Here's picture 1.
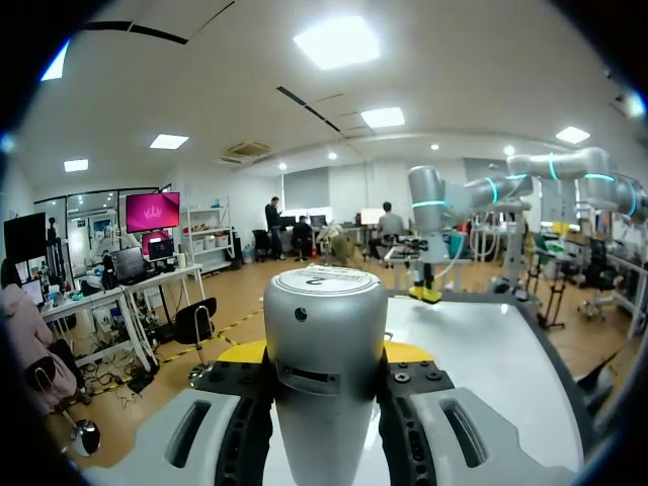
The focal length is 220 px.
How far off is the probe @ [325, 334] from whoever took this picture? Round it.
7 centimetres
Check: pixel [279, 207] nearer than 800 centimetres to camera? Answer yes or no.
yes
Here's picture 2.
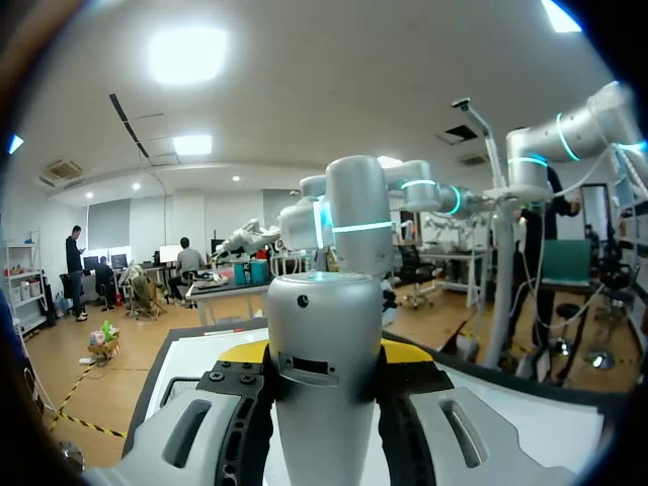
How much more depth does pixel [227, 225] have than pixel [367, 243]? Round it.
421 centimetres
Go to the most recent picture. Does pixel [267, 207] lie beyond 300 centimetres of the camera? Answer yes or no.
yes
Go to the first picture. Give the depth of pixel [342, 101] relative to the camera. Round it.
236 centimetres
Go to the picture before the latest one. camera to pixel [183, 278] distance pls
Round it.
190 centimetres
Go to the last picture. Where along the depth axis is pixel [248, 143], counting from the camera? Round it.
287 centimetres
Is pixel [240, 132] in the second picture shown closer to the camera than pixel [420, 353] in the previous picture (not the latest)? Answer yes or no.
no
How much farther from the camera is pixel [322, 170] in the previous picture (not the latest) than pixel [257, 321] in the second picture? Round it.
457 centimetres
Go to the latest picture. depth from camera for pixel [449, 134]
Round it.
258 centimetres
